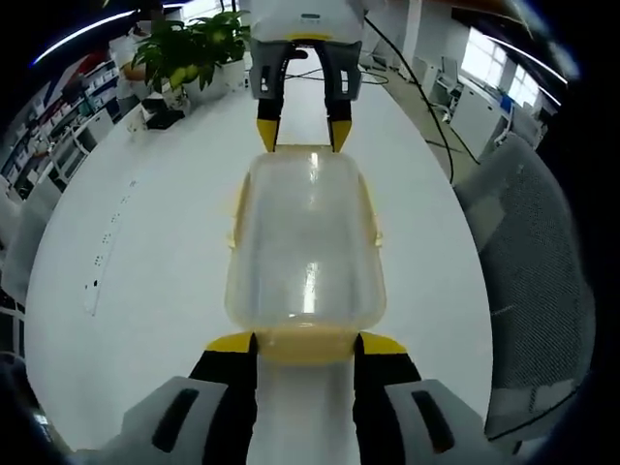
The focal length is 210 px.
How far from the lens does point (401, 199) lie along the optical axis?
10.54 inches

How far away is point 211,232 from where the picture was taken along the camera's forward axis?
23.3cm

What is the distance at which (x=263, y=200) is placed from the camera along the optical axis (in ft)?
0.600

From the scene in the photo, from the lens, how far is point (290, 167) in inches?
7.83

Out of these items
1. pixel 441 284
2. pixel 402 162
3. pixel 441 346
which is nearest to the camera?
pixel 441 346

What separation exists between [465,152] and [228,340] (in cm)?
282.0

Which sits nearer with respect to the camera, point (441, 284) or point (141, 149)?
point (441, 284)

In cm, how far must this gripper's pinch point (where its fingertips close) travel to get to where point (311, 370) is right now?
8.1

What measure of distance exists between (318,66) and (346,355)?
97.5cm

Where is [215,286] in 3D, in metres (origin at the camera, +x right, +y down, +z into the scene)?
(-0.099, 0.050, 0.201)

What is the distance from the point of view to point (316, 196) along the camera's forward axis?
184 mm

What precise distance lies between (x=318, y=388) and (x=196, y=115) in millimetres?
610

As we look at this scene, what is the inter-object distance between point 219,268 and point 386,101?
1.948 ft

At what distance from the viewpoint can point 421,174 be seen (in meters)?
0.299

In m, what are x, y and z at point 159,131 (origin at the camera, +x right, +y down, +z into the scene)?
(-0.401, -0.293, 0.390)

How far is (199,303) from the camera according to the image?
0.191 m

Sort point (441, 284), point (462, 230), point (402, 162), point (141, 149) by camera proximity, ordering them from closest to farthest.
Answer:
1. point (441, 284)
2. point (462, 230)
3. point (402, 162)
4. point (141, 149)

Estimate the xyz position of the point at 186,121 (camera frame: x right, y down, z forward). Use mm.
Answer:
(-312, -304, 397)

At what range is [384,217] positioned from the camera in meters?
0.250

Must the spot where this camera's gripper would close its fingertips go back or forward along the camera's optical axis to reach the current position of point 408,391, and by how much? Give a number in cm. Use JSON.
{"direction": "back", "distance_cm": 7.3}

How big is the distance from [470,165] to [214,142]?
2.505 meters

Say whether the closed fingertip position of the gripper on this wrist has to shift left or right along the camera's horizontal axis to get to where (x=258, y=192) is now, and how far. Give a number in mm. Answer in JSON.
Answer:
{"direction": "left", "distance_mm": 44}

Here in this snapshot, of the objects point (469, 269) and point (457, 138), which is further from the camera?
point (457, 138)

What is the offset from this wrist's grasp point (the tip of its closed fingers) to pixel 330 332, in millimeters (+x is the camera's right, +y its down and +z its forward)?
(16, 2, -18)

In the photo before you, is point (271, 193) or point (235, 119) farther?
point (235, 119)

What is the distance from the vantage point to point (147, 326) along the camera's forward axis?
170 millimetres

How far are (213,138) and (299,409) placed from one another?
0.448m
